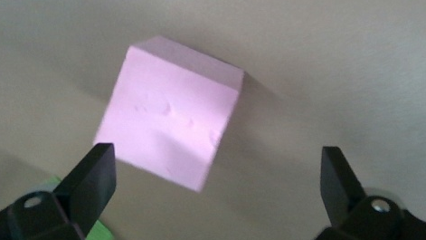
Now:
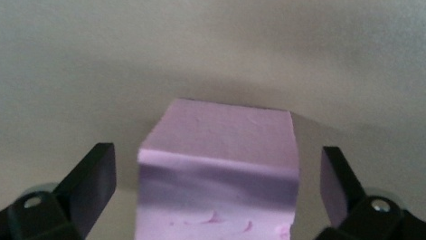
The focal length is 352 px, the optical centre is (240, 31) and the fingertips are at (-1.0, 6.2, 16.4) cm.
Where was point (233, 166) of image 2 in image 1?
[193, 75]
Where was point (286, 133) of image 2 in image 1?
[235, 76]
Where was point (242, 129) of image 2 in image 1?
[205, 64]
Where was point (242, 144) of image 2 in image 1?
[202, 69]
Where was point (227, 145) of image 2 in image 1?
[191, 65]
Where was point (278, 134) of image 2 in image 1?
[229, 74]
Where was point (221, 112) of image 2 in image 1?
[191, 53]
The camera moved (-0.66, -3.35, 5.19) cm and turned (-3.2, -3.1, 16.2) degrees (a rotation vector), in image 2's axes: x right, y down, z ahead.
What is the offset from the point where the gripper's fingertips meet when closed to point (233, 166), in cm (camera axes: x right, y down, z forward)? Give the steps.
In image 1: (193, 75)
Lens distortion: small
Corrected for the turn = (193, 75) rotated by (3.2, 3.1, -16.2) degrees = (223, 64)
Disparity in y = 64 − 166 = -102 px
Pixels from centre = 64 − 31 = 33 px
Depth = (focal length × move down − pixels from centre × move ahead) / disparity = (352 × (-3.35) − 33 × 5.19) / (-102) = (-1179.2 − 171.27) / (-102) = -1350.47 / (-102) = 13.2 cm
Right of the camera = (x − centre x) × depth / focal length = (233 − 240) × 13.2 / 352 = -0.3 cm
Down from the camera = (y − centre y) × depth / focal length = (166 − 31) × 13.2 / 352 = 5.1 cm
From the fingertips = (right, down, depth) − fingertips = (-0.3, 5.1, 13.2) − (-1.0, 6.2, 16.4) = (0.7, -1.1, -3.2) cm
Between the fingers? maybe
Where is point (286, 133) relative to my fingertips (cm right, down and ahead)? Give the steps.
In image 1: (235, 76)
Lens distortion: small
Corrected for the turn = (235, 76) rotated by (3.2, 3.1, -16.2) degrees = (264, 53)
Disparity in y = 53 − 133 = -80 px
Pixels from centre = 53 − 31 = 22 px
Depth = (focal length × move down − pixels from centre × move ahead) / disparity = (352 × (-3.35) − 22 × 5.19) / (-80) = (-1179.2 − 114.18) / (-80) = -1293.38 / (-80) = 16.2 cm
Right of the camera = (x − centre x) × depth / focal length = (286 − 240) × 16.2 / 352 = 2.1 cm
Down from the camera = (y − centre y) × depth / focal length = (133 − 31) × 16.2 / 352 = 4.7 cm
From the fingertips = (right, down, depth) − fingertips = (2.1, 4.7, 16.2) − (-1.0, 6.2, 16.4) = (3.1, -1.5, -0.2) cm
Between the fingers? maybe
